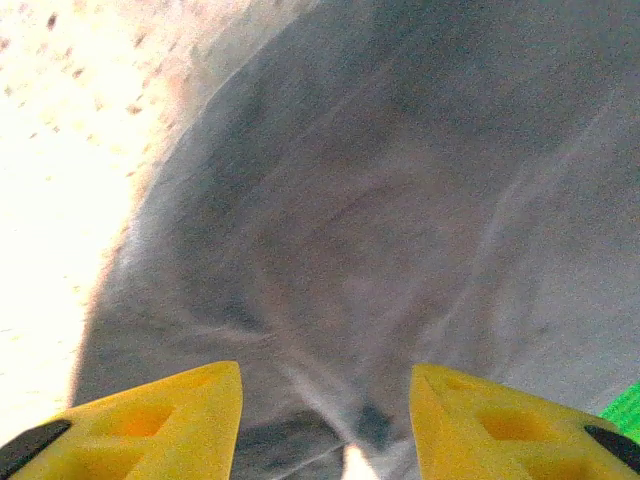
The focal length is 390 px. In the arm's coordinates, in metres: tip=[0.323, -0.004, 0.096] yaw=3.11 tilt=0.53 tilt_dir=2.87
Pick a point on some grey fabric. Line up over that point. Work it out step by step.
Grey fabric: pixel (405, 190)
Spot straight below the gripper: (221, 222)
Gap right in the picture ≈ 0.090 m
Gap up in the picture ≈ -0.007 m (measured parallel to the ground, though from here the point appears above the landing spot)
Picture right, in the arm's axes = (cos(yaw), sin(yaw)) = (cos(3.11), sin(3.11)) = (-1.000, 0.032)
Picture up, in the arm's axes = (-sin(yaw), cos(yaw)) = (-0.032, -1.000)
Move = gap right × picture right + gap up × picture up = 0.090 × (-1.000, 0.032) + (-0.007) × (-0.032, -1.000) = (-0.090, 0.010) m
New position = tip + move = (0.323, -0.004) + (-0.090, 0.010) = (0.233, 0.006) m
Distance to move = √((-0.090)² + 0.010²) = 0.091 m
Lined up to begin with (within 0.02 m)? 0.091 ≥ 0.02, so no
